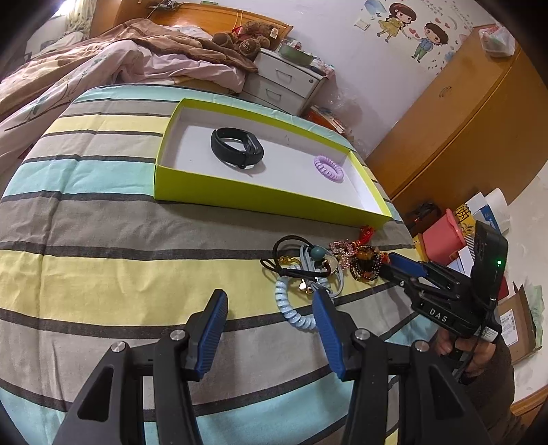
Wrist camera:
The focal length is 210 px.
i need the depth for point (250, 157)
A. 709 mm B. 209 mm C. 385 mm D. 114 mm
B. 209 mm
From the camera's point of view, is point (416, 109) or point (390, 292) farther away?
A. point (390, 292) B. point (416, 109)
B. point (416, 109)
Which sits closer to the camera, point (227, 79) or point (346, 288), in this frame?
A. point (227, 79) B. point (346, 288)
B. point (346, 288)
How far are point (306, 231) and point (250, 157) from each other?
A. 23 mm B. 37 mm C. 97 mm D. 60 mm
C. 97 mm
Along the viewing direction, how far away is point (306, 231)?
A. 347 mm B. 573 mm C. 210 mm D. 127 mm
C. 210 mm
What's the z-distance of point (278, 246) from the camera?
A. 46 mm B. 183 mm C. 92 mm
B. 183 mm
